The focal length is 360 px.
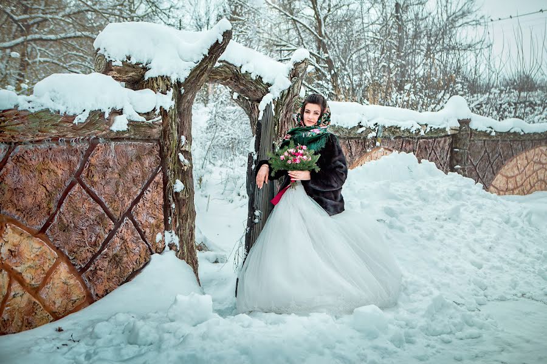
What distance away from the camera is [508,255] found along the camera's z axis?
170 inches

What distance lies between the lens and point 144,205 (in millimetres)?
2865

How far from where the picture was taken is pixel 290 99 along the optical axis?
3748 mm

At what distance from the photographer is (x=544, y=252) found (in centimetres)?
441

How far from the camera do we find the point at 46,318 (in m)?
2.30

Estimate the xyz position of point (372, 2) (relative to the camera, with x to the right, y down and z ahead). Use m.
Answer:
(3.13, -5.66, 11.20)

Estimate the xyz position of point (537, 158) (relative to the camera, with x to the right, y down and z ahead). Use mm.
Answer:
(7182, -653, 9664)

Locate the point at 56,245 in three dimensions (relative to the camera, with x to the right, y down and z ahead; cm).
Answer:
(-144, 42, 236)

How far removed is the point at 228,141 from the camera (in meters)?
11.3

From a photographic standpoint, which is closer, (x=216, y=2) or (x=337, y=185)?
(x=337, y=185)

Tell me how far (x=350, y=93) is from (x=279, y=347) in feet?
30.2

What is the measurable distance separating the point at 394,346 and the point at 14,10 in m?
8.94

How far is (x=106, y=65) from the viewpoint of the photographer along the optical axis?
2639 mm

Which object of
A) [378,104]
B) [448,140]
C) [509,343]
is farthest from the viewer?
[378,104]

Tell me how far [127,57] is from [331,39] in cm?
999

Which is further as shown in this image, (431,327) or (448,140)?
(448,140)

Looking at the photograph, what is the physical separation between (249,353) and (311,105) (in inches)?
83.5

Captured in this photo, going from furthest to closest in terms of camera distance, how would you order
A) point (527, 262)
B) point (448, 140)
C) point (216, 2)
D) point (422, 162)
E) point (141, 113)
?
point (216, 2), point (448, 140), point (422, 162), point (527, 262), point (141, 113)

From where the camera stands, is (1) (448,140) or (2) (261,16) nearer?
(1) (448,140)

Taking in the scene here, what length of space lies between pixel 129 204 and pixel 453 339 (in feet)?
8.24

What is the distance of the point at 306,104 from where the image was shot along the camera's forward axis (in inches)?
128

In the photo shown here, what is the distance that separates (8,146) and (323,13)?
1172cm

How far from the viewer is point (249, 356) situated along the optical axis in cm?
199
